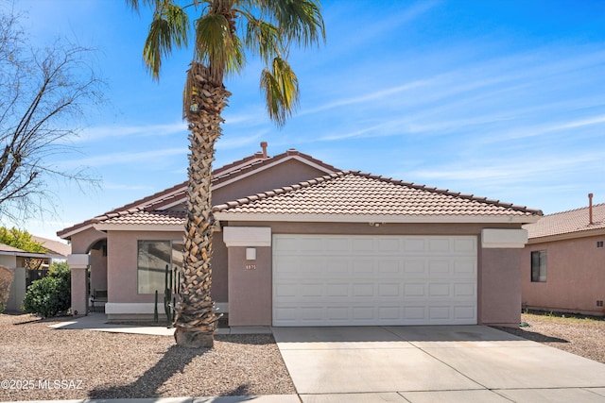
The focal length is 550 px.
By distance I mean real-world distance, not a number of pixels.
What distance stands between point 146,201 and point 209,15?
8402 mm

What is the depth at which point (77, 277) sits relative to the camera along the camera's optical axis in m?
17.5

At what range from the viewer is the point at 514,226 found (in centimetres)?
1418

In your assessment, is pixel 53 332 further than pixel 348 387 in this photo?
Yes

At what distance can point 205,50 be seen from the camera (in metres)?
9.97

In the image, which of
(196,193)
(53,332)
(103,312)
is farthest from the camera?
(103,312)

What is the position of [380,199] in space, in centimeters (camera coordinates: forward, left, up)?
(1464, -208, 5)

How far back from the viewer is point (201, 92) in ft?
34.4

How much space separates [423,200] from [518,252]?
274cm

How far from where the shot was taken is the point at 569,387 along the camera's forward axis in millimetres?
8195

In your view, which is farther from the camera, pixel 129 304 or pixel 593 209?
pixel 593 209

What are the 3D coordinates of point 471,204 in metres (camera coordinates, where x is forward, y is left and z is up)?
(14.58, -4.48, -0.08)

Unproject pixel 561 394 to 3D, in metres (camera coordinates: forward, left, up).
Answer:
(7.79, -3.67, -2.75)

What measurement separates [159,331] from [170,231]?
11.4 ft

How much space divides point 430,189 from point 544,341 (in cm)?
532

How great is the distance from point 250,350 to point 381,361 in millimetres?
2523

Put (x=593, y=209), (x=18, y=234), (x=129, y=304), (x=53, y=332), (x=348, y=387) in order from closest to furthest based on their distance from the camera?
1. (x=348, y=387)
2. (x=53, y=332)
3. (x=129, y=304)
4. (x=593, y=209)
5. (x=18, y=234)

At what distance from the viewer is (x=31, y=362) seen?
29.3ft

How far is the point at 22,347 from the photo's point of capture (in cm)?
1046

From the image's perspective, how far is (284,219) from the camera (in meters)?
13.4

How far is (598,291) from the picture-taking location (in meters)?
18.9

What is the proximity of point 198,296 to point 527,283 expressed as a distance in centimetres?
1741
